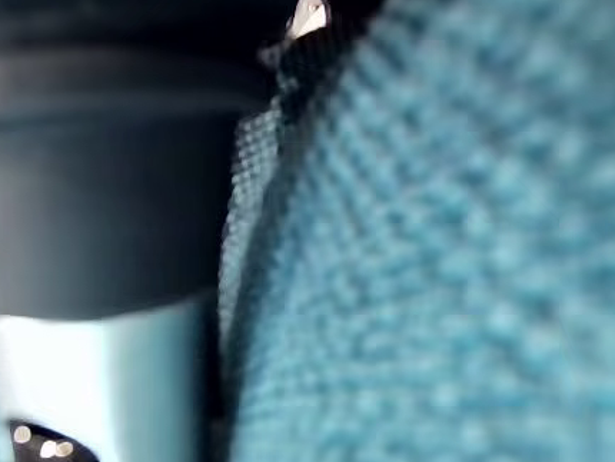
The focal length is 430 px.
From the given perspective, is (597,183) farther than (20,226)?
No

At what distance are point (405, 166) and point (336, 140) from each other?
1.8 cm

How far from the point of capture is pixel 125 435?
81 millimetres

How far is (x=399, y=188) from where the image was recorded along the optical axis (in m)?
0.064

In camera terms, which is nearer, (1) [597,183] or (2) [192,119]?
(1) [597,183]

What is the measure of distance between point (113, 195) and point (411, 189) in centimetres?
4.8

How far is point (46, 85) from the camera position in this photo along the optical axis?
0.059 meters

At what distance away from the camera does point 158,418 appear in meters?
0.082

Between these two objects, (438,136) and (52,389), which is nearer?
(438,136)

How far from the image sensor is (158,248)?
0.076 metres

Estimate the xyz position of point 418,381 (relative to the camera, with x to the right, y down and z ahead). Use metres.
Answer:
(0.014, 0.019, 0.055)

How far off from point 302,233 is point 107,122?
0.039m

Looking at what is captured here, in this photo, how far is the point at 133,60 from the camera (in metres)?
0.062

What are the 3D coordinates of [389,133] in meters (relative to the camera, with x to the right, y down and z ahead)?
(0.013, -0.015, 0.069)

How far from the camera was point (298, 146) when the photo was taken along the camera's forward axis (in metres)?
0.088

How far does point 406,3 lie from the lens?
0.223 ft

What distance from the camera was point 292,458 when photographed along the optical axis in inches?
2.89

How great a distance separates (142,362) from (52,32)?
0.058m

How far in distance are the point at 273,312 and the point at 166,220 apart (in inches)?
1.07

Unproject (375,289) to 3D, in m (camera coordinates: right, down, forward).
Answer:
(0.010, 0.009, 0.065)

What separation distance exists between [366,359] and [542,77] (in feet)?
0.142
